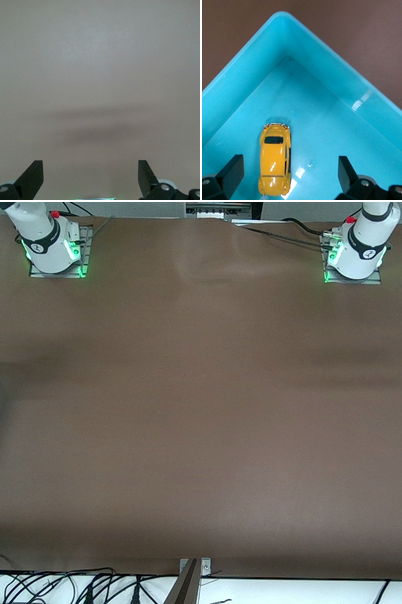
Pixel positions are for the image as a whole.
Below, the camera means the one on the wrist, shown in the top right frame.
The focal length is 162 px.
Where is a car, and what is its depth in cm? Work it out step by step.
Pixel: (275, 159)
Opposite edges: (260, 159), (290, 159)
Apparent span = 290 - 260 = 30 px
Physical span ≈ 4.4 cm
Depth = focal length * physical span / apparent span = 162 * 4.4 / 30 = 23.8 cm
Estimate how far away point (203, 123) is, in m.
0.204
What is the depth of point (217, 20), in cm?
27.1
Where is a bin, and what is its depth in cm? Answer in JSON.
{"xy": [243, 79], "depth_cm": 20.8}
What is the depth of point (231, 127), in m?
0.259
